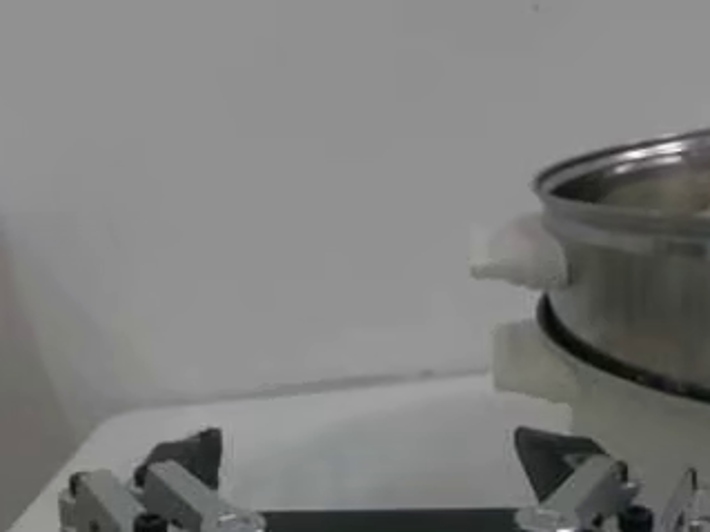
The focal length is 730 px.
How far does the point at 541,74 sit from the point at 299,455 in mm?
386

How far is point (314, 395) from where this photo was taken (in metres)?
0.71

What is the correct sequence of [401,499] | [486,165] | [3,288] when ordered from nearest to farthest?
[401,499]
[486,165]
[3,288]

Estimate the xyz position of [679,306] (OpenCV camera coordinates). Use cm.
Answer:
(12.4, 1.5, 28.3)

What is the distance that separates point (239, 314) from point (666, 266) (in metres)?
0.50

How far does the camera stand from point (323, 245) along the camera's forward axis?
2.284 feet

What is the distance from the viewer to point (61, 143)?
695mm

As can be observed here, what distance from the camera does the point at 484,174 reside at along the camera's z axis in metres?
0.67

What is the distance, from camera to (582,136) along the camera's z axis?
2.146ft

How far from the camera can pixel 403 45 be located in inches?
25.53

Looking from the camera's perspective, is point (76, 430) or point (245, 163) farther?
point (76, 430)

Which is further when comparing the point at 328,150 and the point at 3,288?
the point at 3,288

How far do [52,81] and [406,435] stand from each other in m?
0.46

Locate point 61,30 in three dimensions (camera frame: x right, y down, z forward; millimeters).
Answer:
(-275, -220, 671)

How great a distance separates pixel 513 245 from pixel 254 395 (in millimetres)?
436

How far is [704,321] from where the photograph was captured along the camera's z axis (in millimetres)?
277

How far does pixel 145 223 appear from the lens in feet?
2.32

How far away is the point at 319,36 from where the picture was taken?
653 millimetres

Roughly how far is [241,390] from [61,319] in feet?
0.65

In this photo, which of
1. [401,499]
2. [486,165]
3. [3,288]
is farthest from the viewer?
[3,288]

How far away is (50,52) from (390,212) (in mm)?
353

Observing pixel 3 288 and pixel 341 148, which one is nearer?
pixel 341 148

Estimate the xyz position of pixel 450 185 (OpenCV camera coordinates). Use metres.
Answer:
(0.087, -0.073, 0.673)
